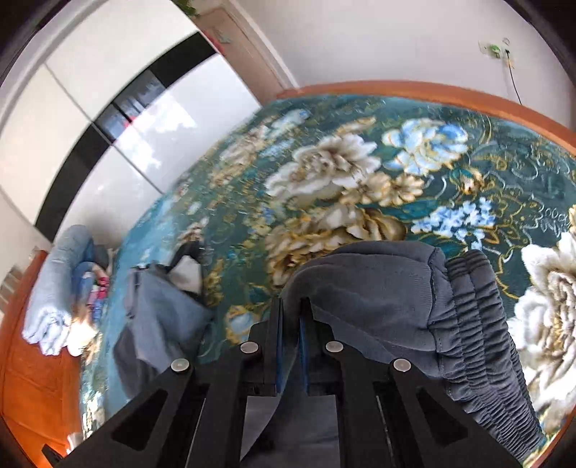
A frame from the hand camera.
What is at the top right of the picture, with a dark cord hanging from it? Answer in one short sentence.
It is a wall socket with something plugged in.
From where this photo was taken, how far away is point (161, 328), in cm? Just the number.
32.4
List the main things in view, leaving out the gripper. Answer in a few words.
Bed with floral cover, crumpled clothes, folded fabrics, white cabinets
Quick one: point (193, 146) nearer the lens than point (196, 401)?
No
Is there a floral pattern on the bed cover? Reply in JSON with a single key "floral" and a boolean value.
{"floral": true}
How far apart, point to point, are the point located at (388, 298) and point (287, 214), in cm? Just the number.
32.9
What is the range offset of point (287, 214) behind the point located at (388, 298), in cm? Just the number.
30.7
